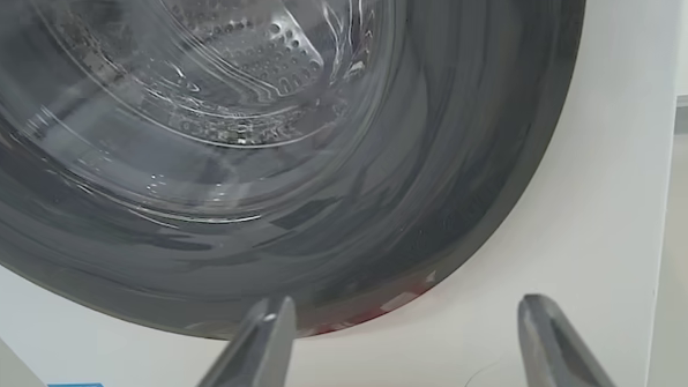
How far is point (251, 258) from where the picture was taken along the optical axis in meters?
0.436

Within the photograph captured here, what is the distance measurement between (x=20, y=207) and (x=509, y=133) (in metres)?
0.373

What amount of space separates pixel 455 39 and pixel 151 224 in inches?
10.48

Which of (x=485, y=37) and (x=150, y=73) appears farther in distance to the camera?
(x=150, y=73)

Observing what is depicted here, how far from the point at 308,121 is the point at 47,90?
19.9 centimetres

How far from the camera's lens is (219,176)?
0.450 m

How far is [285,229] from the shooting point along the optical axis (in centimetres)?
42.7

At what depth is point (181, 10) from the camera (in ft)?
1.423

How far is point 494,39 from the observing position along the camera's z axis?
33.2cm

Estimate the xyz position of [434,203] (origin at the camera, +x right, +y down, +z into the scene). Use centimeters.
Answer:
(6.1, 0.7, 38.8)

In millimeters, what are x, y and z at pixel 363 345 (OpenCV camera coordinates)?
(16, 137, 503)

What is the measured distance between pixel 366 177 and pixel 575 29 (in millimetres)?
161

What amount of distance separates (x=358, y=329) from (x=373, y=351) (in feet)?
0.095

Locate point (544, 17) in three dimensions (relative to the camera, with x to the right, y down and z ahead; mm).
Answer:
(109, -95, 318)

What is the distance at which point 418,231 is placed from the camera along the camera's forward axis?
0.399m

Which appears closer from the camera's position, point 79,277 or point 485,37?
point 485,37

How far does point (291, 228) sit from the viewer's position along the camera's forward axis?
0.426 meters

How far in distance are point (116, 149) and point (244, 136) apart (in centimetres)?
10.3

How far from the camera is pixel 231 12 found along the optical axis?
1.399 feet

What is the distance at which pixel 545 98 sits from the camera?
336 mm

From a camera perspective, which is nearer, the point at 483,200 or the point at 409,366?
the point at 483,200
